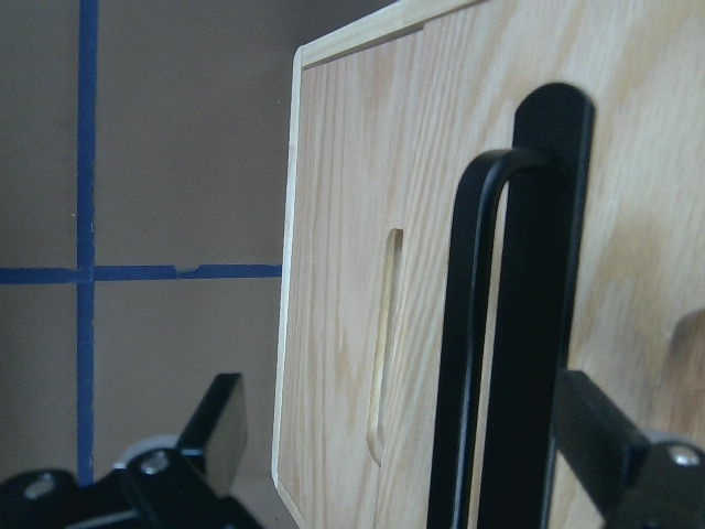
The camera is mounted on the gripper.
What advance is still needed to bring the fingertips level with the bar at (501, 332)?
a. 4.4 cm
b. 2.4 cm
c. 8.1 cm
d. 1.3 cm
b

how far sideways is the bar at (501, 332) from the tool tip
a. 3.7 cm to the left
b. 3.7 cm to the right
b

